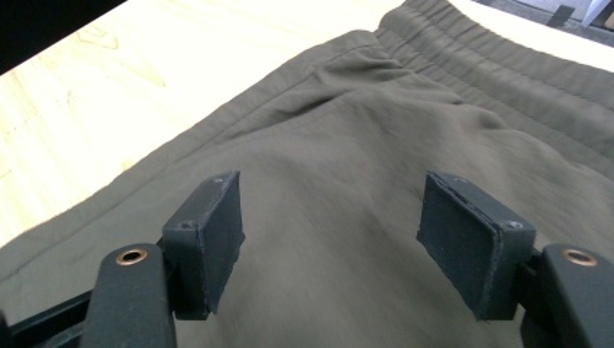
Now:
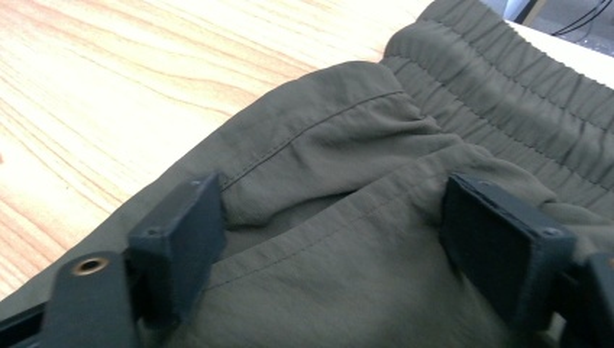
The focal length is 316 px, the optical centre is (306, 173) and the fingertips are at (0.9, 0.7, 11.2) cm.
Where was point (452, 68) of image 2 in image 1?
[412, 32]
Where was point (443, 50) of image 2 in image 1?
[407, 21]
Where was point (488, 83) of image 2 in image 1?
[435, 40]
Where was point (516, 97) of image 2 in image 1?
[453, 49]
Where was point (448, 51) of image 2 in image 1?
[410, 22]
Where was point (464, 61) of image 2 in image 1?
[420, 28]
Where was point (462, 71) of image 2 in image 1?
[419, 34]
